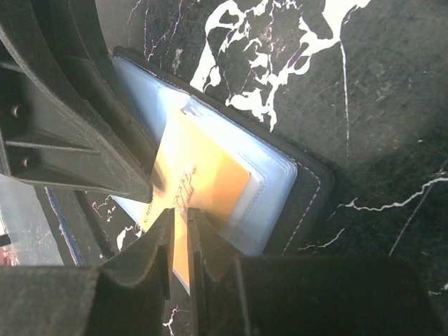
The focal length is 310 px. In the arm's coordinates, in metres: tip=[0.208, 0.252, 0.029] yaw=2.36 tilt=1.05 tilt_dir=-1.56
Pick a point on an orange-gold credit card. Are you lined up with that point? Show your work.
Orange-gold credit card: at (200, 179)
Where the gripper would land if it went straight down: (187, 211)
Offset right in the image ≈ 0.006 m
Offset up in the image ≈ 0.018 m
Image right, in the arm's axes = (cos(yaw), sin(yaw)) = (cos(2.36), sin(2.36)) = (-0.710, 0.704)
Image up, in the arm's axes = (-sin(yaw), cos(yaw)) = (-0.704, -0.710)
Move = offset right · image right + offset up · image up = 0.006 · (-0.710, 0.704) + 0.018 · (-0.704, -0.710) = (-0.017, -0.009) m
Target = tip + move = (0.208, 0.252) + (-0.017, -0.009) = (0.191, 0.243) m
Length of the move = √((-0.017)² + (-0.009)²) = 0.019 m
Lined up (within 0.02 m)? 0.019 < 0.02, so yes
